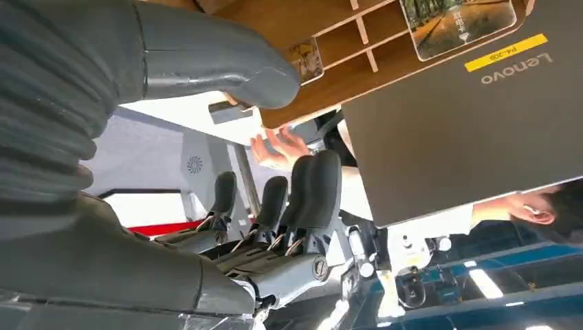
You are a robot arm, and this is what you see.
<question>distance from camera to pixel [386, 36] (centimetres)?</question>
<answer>18.3cm</answer>
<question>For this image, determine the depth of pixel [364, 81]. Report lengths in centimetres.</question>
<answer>20.5cm</answer>
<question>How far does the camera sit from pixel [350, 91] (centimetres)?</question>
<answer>20.7cm</answer>
